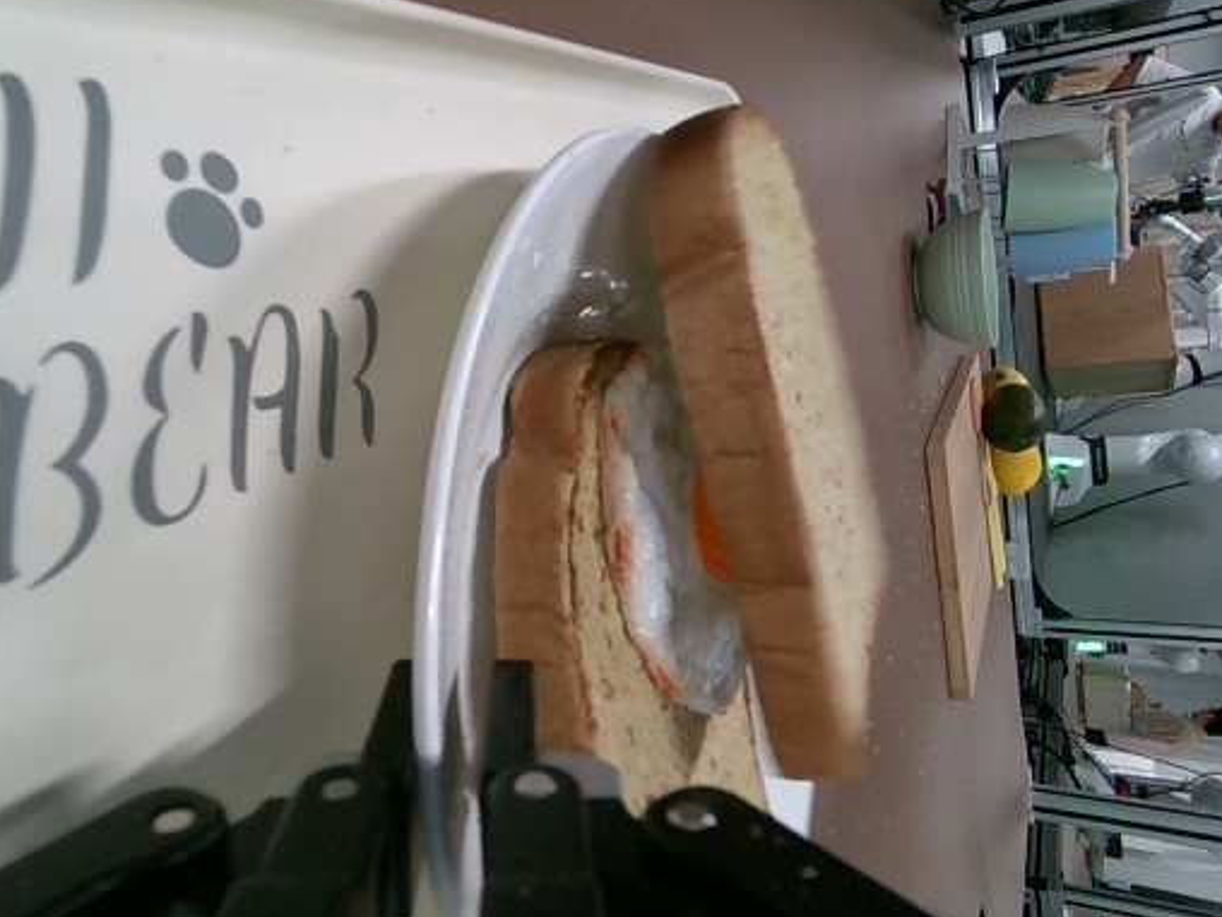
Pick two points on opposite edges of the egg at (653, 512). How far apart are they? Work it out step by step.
Actual size ≈ 7.4 cm
Edges: (617, 379), (708, 711)
Size in pixels = √((708 − 617)² + (711 − 379)²) = 344 px
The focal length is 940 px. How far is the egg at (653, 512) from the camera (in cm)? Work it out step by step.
Depth = focal length × actual size / size in pixels = 940 × 7.4 / 344 = 20.2 cm
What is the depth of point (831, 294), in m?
0.52
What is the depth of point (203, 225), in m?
0.15
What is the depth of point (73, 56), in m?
0.13
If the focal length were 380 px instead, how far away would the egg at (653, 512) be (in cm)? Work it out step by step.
Depth = focal length × actual size / size in pixels = 380 × 7.4 / 344 = 8.2 cm
